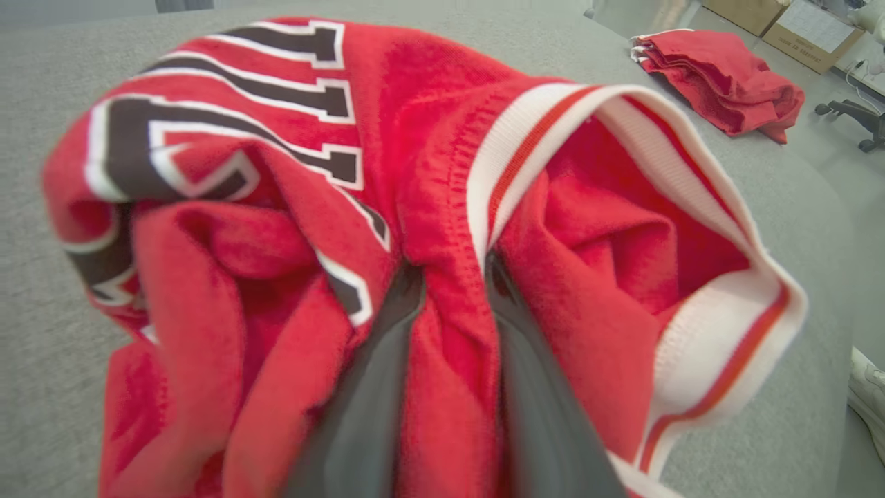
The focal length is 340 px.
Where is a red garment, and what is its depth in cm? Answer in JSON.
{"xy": [742, 95], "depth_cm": 27.4}
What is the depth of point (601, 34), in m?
0.365
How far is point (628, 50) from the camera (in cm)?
35.8
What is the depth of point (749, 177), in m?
0.253
